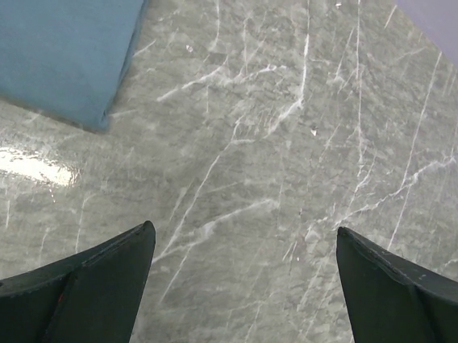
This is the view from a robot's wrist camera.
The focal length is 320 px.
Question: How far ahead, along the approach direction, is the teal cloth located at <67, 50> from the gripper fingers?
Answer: 13.7 cm

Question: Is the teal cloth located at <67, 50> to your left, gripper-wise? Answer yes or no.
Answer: yes

